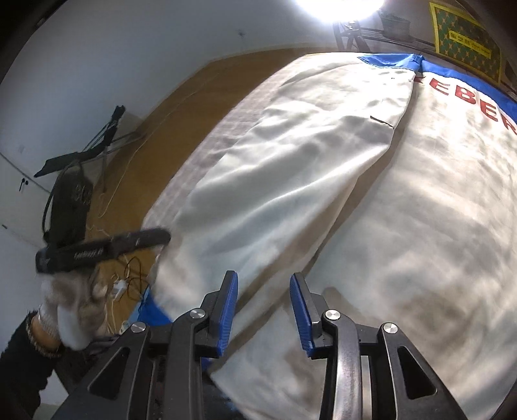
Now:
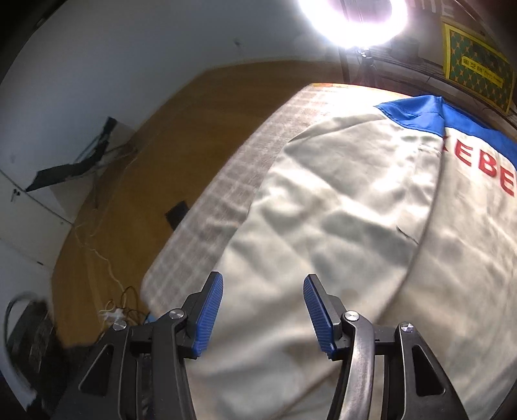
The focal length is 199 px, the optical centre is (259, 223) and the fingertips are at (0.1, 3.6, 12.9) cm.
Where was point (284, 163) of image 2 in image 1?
[276, 101]
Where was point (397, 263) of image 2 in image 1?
[376, 142]
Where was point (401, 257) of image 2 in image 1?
[379, 137]
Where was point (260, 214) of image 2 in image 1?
[253, 131]
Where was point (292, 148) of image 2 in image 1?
[283, 90]
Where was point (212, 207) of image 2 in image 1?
[214, 143]
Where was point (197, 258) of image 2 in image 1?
[197, 181]
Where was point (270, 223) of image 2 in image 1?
[261, 135]
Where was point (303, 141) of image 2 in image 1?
[292, 84]
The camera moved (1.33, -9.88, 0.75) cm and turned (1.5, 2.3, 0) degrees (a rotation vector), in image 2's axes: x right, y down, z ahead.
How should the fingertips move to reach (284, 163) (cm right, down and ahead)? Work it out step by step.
In image 1: (276, 101)
Lens distortion: too large to triangulate
Depth by eye ≈ 28.6 cm
Right of the camera ≈ 3.7 cm
Down from the camera ≈ -8.9 cm
Offset = (right, down, depth) - fingertips = (3.7, -8.9, 28.6) - (0.1, 3.6, 12.9) = (3.6, -12.5, 15.7) cm
Between the fingers? no
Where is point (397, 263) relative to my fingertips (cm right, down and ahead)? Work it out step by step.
In image 1: (376, 142)
Lens distortion: too large to triangulate
Depth by eye ≈ 15.1 cm
Right of the camera ≈ 13.0 cm
Down from the camera ≈ 3.7 cm
Offset = (right, down, depth) - fingertips = (13.0, 3.7, 15.1) - (0.1, 3.6, 12.9) = (12.9, 0.1, 2.2) cm
Between the fingers? no
